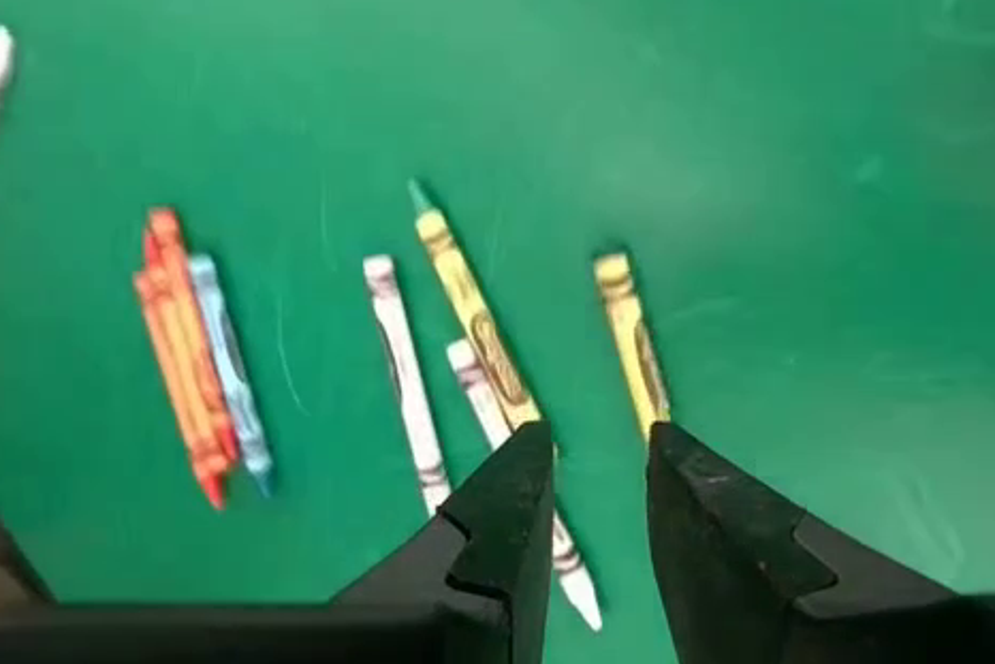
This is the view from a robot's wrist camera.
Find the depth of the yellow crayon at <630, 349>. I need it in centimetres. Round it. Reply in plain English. About 18 centimeters.
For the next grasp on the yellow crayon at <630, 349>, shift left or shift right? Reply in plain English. Right, as far as I can tell.
